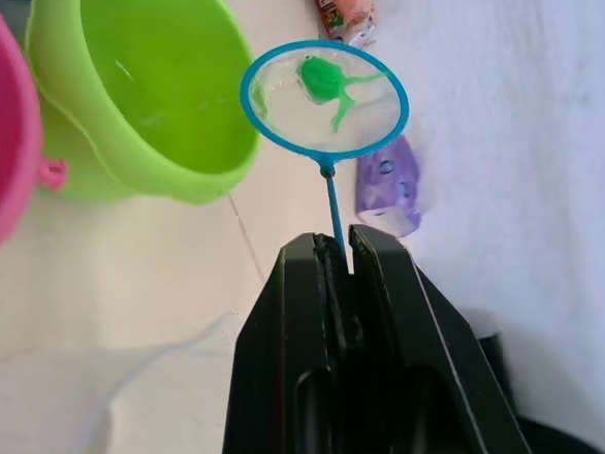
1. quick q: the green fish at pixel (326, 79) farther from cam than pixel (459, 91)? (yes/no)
no
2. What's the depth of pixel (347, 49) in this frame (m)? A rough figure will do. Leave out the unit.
0.19
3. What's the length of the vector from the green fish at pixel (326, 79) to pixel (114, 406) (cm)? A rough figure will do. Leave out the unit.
22
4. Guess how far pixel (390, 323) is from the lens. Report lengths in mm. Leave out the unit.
60
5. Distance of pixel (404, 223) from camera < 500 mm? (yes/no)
no
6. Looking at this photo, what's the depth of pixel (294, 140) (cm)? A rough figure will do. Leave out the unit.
17
